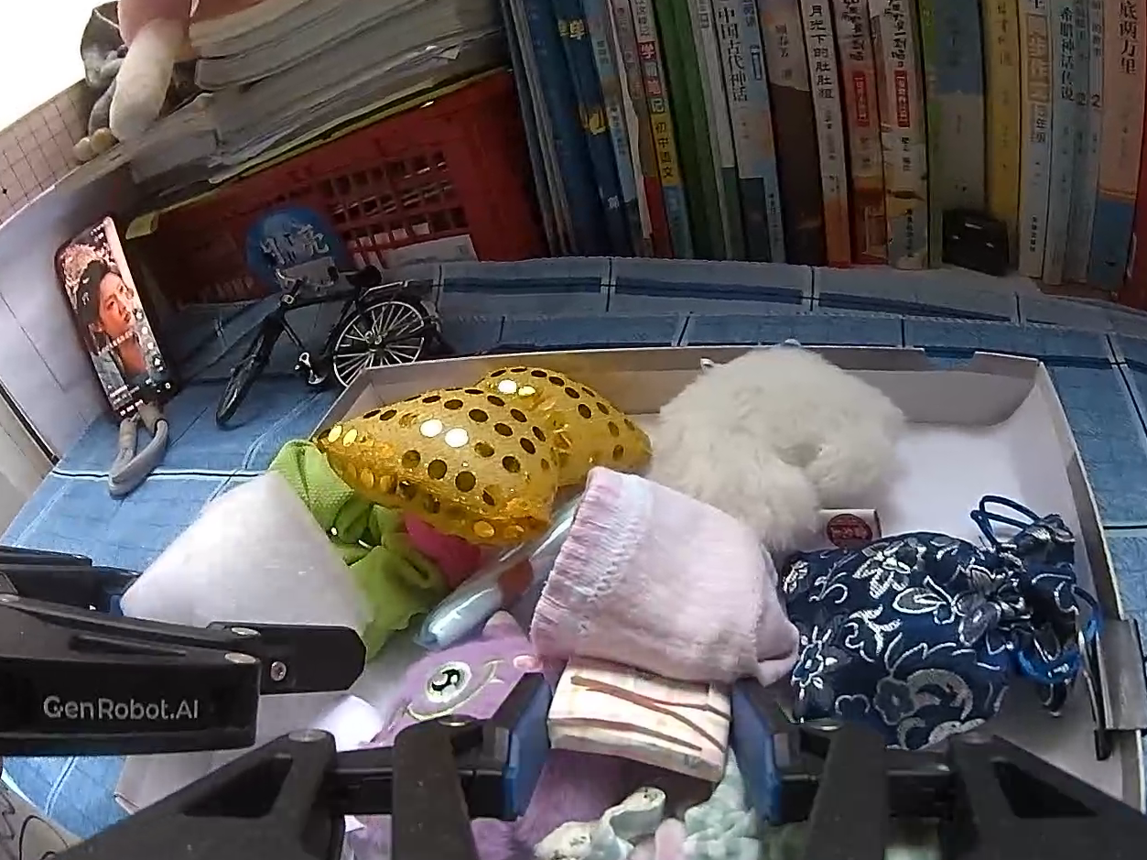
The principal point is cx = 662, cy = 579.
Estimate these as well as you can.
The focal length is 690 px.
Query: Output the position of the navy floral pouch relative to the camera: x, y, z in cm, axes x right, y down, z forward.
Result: 6.7, 2.8, 16.3
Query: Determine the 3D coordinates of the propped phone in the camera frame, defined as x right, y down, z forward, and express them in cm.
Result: -41.0, -17.2, 39.7
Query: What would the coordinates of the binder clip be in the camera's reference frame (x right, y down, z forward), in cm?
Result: 12.3, 3.8, 14.0
